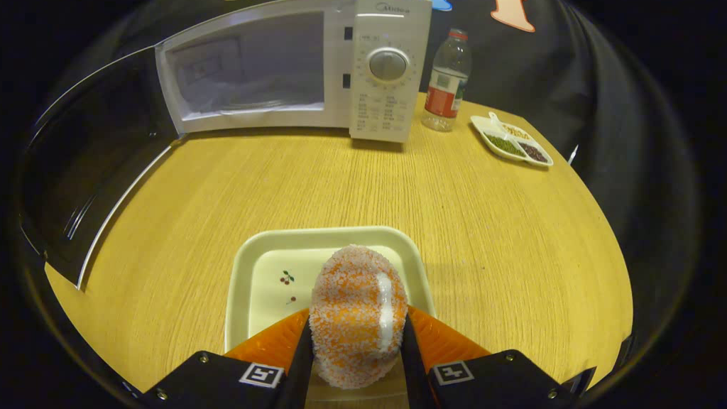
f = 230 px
Report the depth value at the pale square plate seen at <269, 268>.
Answer: 0.173 m.
Guess how far the plastic bottle seen at <446, 80> is from the lens.
Answer: 0.291 m.
Estimate the distance between the camera and the orange sugared bun seen at <358, 311>.
Answer: 0.104 m.
Estimate depth: the wooden table seen at <482, 240>.
Answer: 0.208 m.
How far is the spot at pixel <410, 280> from where the picture was taken?
Answer: 0.173 m.
